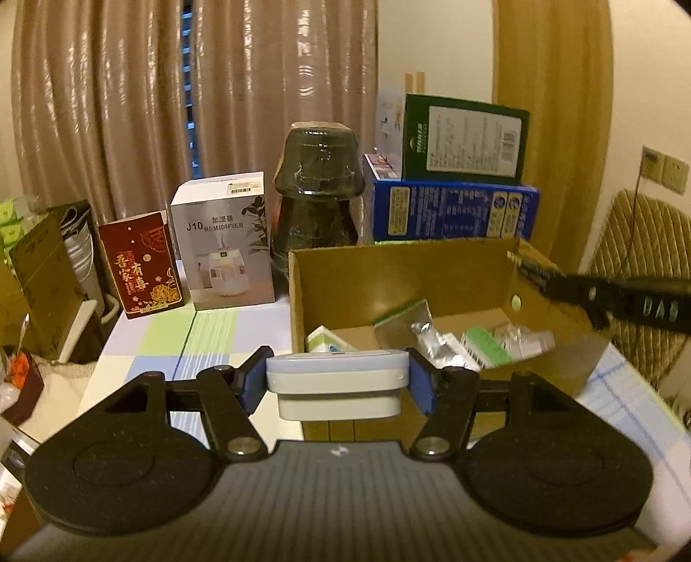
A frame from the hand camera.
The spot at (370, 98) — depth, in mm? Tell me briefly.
The distance from the camera to the spot at (370, 98) is 1238mm.
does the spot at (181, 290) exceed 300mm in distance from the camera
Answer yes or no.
yes
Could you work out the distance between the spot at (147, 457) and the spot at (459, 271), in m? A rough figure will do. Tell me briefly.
distance from the spot at (147, 457) to the spot at (459, 271) is roughly 0.44m
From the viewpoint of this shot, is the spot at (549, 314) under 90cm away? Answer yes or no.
yes
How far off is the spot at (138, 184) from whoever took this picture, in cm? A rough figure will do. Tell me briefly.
From the viewpoint of this photo, the spot at (138, 184) is 122cm away.
